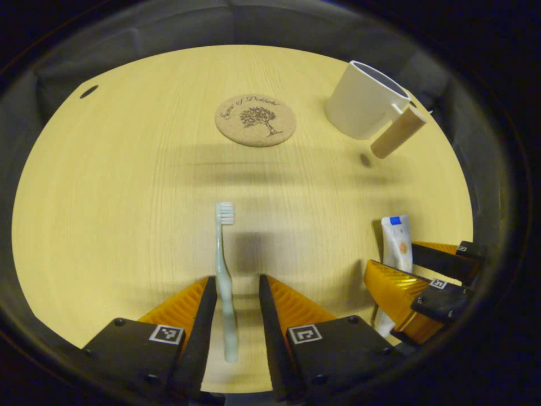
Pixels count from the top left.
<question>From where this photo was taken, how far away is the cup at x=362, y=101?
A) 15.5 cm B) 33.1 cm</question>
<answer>A) 15.5 cm</answer>
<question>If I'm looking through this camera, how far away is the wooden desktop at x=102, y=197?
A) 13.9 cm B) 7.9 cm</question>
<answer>A) 13.9 cm</answer>
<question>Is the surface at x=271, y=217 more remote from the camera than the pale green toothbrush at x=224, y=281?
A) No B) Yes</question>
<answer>B) Yes</answer>
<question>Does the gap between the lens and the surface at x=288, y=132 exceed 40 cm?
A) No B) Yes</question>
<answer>A) No</answer>
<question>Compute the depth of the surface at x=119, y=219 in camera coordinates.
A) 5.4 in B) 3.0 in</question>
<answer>A) 5.4 in</answer>
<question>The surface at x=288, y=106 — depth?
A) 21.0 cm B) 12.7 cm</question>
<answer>A) 21.0 cm</answer>
